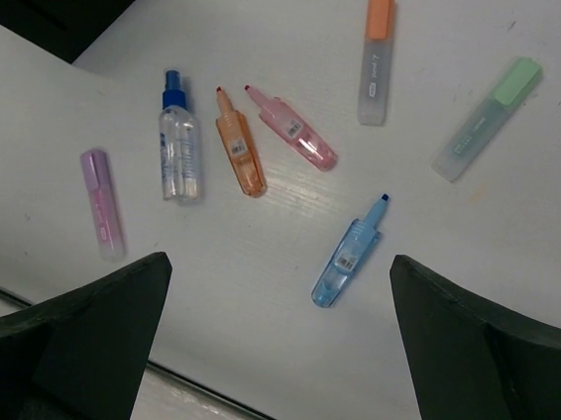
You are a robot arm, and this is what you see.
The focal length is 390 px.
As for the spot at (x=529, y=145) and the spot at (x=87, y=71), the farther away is the spot at (x=87, y=71).
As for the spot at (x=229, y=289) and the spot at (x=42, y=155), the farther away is the spot at (x=42, y=155).
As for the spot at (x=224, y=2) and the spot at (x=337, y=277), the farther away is the spot at (x=224, y=2).
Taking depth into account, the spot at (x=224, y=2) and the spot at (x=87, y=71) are 17 cm apart.
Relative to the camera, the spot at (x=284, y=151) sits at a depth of 37 cm.
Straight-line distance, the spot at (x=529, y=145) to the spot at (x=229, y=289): 29 cm.
